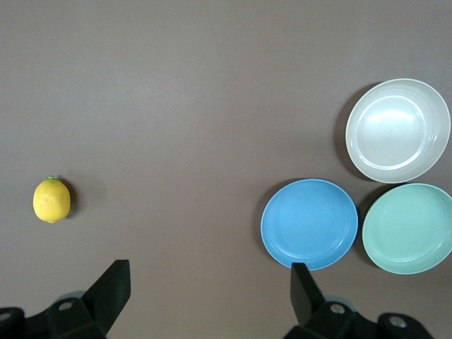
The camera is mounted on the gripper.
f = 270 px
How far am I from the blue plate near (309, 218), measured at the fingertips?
Roughly 0.443m
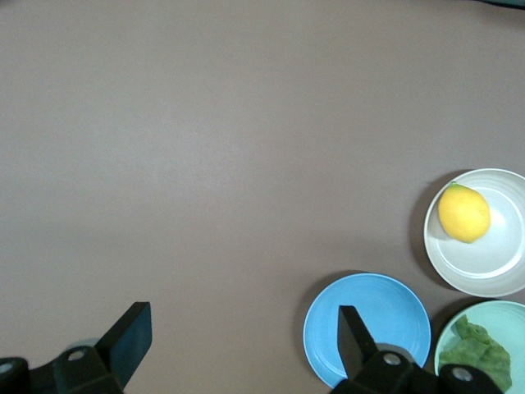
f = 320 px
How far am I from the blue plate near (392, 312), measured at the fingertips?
Roughly 0.418m
